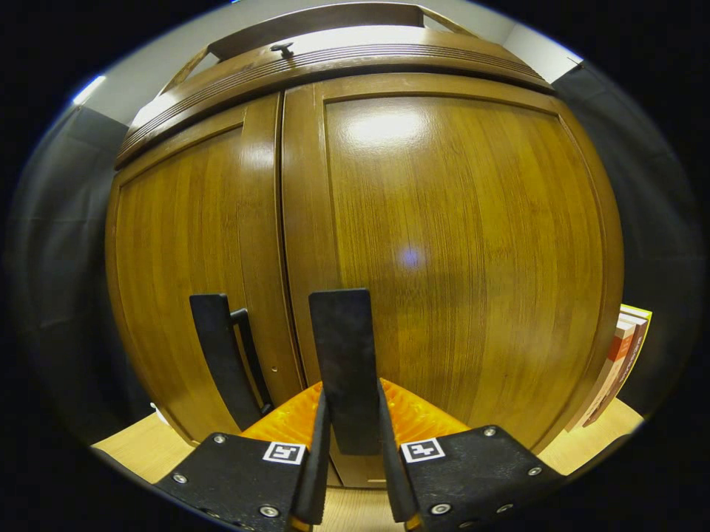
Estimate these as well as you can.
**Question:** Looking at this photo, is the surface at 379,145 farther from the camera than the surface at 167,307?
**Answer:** no

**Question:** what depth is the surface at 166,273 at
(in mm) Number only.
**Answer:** 170

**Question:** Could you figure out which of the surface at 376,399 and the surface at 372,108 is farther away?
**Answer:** surface at 372,108

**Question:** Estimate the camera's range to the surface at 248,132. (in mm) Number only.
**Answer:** 150

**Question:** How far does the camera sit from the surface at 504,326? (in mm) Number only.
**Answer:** 142

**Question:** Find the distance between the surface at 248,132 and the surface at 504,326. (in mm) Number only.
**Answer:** 262

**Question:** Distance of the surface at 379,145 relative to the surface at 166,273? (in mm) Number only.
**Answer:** 221

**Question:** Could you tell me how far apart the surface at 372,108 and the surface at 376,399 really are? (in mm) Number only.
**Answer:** 224

